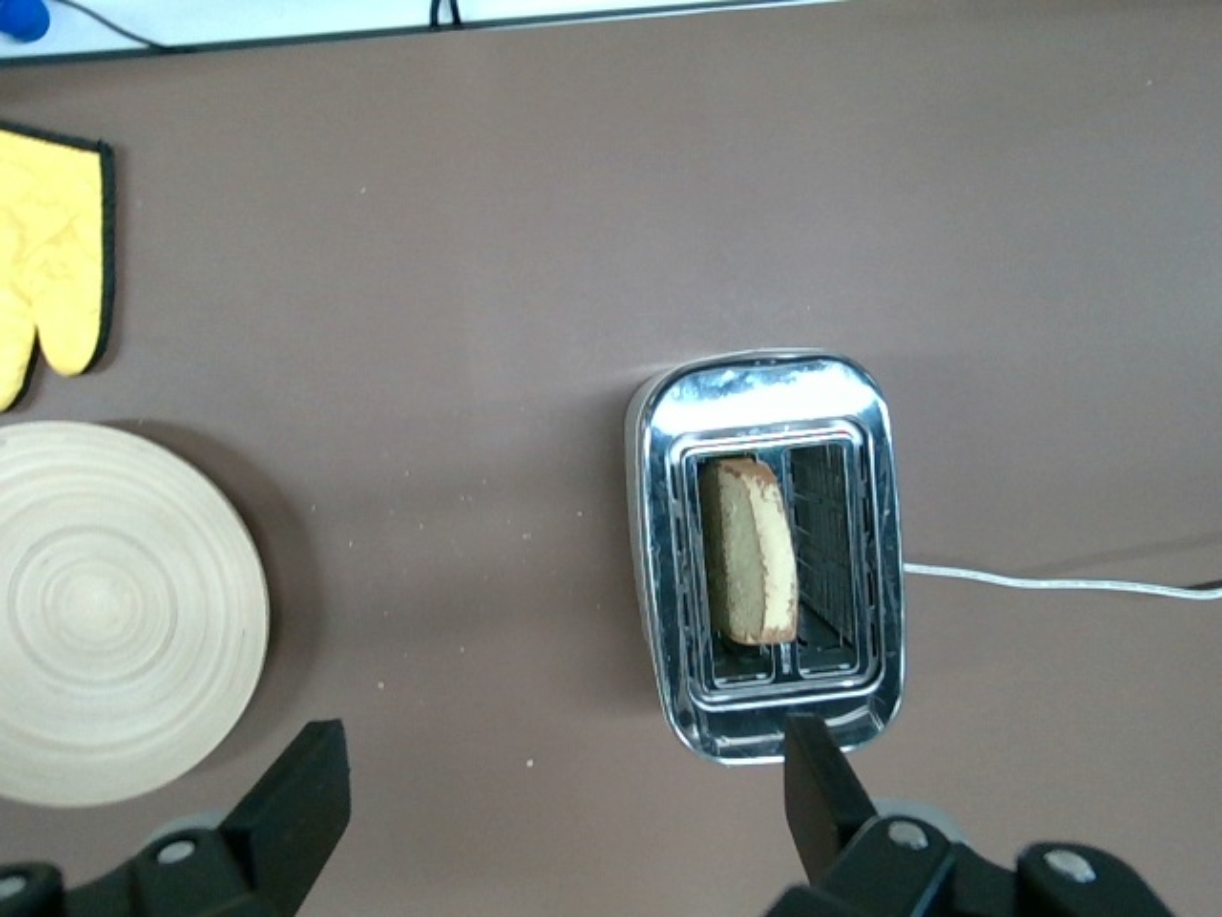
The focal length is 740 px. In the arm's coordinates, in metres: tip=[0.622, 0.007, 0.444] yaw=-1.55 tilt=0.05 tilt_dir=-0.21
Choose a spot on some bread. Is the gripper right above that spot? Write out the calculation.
Bread: at (749, 545)
Going straight down, the gripper lands at: (591, 499)
Gap right in the image: about 0.092 m
Gap up in the image: about -0.005 m
Image right, in the arm's axes = (cos(yaw), sin(yaw)) = (cos(-1.55), sin(-1.55)) = (0.021, -1.000)
Image up, in the arm's axes = (-sin(yaw), cos(yaw)) = (1.000, 0.021)
Move = gap right * image right + gap up * image up = 0.092 * (0.021, -1.000) + (-0.005) * (1.000, 0.021) = (-0.003, -0.092) m
Target = tip + move = (0.622, 0.007) + (-0.003, -0.092) = (0.619, -0.085) m
Distance to move = sqrt((-0.003)^2 + (-0.092)^2) = 0.092 m
Lined up (within 0.02 m)? 0.092 >= 0.02, so no
